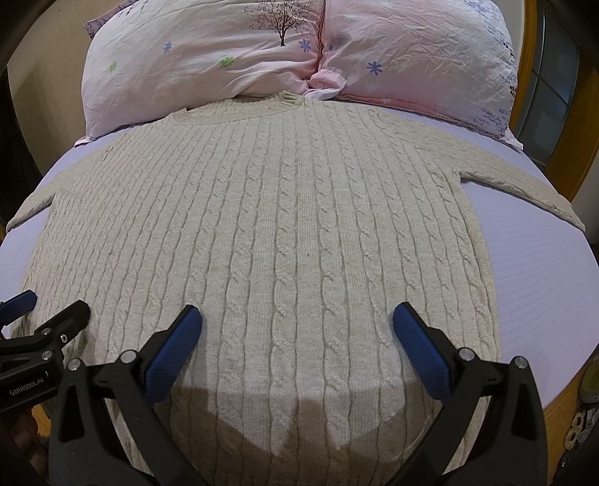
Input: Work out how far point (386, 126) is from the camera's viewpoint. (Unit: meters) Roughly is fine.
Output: 0.24 m
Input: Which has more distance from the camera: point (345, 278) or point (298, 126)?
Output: Point (298, 126)
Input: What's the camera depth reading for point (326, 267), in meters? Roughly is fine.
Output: 0.13 m
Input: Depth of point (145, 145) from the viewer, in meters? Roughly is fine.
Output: 0.23 m
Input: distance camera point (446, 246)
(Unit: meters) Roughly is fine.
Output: 0.14 m
